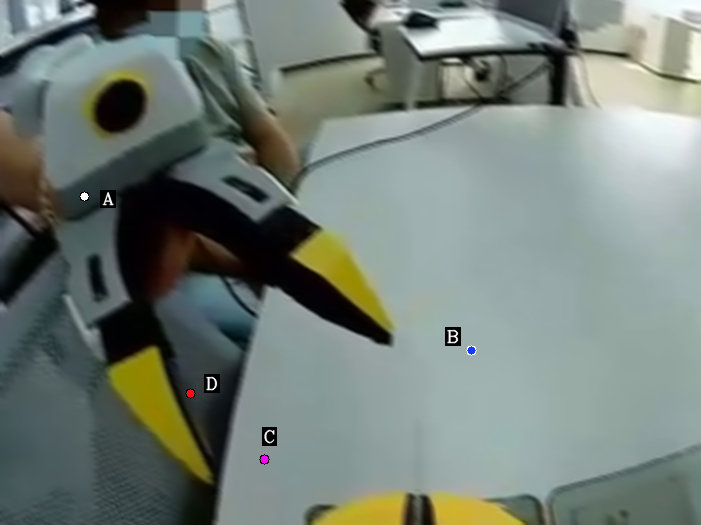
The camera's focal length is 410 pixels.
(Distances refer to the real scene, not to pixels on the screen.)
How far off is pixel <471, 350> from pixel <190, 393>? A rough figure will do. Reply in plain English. Best guess: 21 cm.
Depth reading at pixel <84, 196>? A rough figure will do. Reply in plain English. Close to 15 cm.
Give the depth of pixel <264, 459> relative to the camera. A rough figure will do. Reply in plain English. 25 cm from the camera.
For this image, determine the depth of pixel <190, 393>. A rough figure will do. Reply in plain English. 28 cm.
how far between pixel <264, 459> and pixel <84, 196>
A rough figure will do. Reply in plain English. That's roughly 20 cm.
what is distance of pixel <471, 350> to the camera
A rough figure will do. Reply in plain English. Roughly 29 cm.
